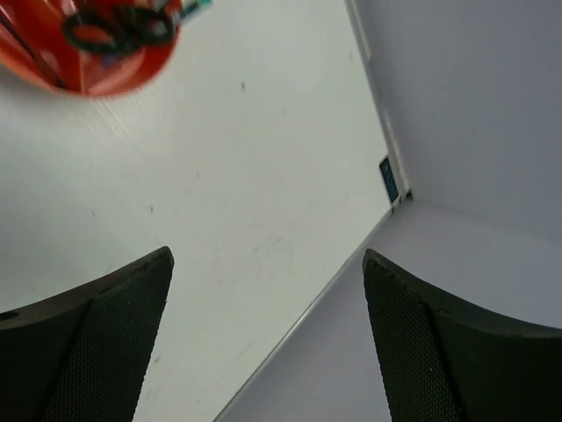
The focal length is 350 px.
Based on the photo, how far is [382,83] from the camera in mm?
601

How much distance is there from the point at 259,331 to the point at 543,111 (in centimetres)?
52.0

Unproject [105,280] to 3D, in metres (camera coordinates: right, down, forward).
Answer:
(-0.053, 0.019, 0.104)

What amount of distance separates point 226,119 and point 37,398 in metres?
0.40

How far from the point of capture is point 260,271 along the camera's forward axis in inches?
21.06

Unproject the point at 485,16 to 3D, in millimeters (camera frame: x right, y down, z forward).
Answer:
(253, -248, 421)

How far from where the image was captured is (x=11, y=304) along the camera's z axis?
33.9cm

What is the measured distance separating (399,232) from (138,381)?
69.0 centimetres

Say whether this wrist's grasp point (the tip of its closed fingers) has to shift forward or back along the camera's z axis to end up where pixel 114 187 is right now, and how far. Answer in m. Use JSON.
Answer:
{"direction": "forward", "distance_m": 0.220}

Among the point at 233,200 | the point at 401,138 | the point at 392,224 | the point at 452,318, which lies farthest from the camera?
the point at 392,224

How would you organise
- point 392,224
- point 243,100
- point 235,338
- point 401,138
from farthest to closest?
point 392,224 → point 401,138 → point 235,338 → point 243,100

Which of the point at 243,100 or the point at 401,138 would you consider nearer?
the point at 243,100

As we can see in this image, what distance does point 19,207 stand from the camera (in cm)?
32.2

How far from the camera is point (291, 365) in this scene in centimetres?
63.2

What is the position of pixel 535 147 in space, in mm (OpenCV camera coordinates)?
(369, -100, 493)

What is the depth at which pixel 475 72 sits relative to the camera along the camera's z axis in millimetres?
477

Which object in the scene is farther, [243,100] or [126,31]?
[243,100]

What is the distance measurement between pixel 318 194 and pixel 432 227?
29.3cm

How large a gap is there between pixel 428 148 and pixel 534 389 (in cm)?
64.6

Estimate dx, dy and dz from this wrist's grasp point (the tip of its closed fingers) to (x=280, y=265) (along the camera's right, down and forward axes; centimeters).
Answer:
(0.5, 6.4, 41.0)

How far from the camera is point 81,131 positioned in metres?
0.34

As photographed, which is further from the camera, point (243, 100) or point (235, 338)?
point (235, 338)

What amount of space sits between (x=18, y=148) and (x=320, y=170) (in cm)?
39.2

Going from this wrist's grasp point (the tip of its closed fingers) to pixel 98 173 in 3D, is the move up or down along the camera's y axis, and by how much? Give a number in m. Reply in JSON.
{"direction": "up", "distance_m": 0.061}

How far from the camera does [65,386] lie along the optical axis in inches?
2.97

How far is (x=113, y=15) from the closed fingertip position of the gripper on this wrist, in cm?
18.4

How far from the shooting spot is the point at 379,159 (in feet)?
2.14
